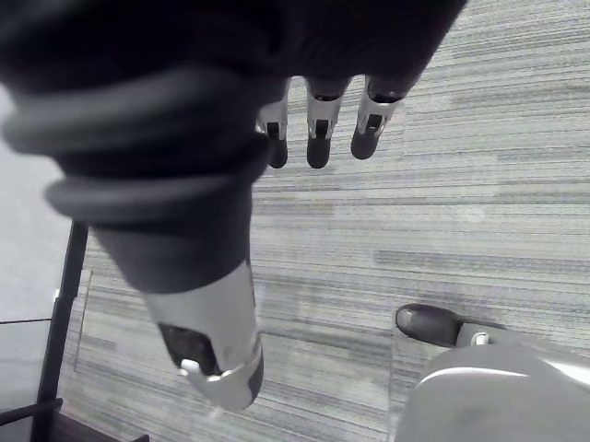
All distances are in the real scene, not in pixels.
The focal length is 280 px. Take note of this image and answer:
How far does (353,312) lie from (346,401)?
0.605 ft

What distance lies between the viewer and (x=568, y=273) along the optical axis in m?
0.499

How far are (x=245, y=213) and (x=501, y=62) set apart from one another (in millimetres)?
827

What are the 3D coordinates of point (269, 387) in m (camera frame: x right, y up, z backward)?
(-0.042, -0.375, -0.662)

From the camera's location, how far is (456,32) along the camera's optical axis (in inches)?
26.31

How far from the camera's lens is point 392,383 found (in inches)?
22.35

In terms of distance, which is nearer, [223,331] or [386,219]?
[223,331]

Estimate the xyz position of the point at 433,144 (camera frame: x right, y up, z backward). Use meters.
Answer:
(0.333, 0.196, -0.633)

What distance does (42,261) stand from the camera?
843mm

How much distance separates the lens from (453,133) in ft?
2.040

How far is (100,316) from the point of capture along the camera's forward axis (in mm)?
960

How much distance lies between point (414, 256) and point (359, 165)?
0.254 m

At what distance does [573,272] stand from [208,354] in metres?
0.692

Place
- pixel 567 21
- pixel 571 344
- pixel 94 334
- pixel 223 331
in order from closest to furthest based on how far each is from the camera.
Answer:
pixel 223 331 → pixel 571 344 → pixel 567 21 → pixel 94 334

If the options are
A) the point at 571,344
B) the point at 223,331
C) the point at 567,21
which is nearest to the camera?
the point at 223,331

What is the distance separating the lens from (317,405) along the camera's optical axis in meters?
0.612

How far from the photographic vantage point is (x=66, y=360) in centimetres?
89.6

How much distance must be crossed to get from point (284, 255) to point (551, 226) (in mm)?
551

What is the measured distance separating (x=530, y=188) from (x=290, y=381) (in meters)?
0.650

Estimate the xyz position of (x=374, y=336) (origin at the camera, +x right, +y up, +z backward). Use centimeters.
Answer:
(18.8, -22.9, -59.8)

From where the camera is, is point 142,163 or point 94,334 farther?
point 94,334

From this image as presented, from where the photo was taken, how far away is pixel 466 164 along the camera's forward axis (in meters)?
0.599
